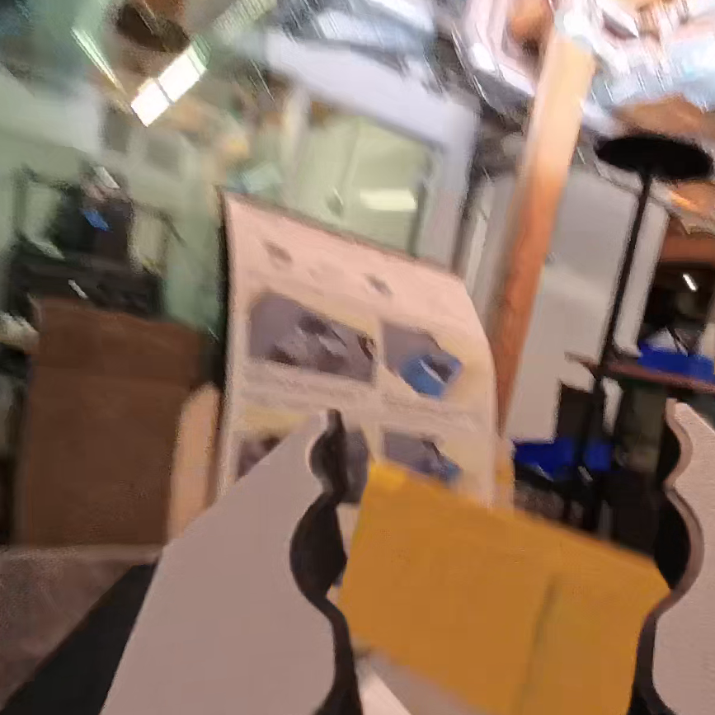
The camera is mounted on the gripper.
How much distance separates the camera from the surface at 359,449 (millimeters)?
About 633 mm
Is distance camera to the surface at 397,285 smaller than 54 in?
Yes
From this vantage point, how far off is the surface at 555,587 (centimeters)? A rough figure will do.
About 30 cm
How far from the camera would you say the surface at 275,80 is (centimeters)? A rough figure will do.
About 452 cm
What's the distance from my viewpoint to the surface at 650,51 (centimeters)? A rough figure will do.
About 305 cm
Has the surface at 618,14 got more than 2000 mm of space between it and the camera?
Yes
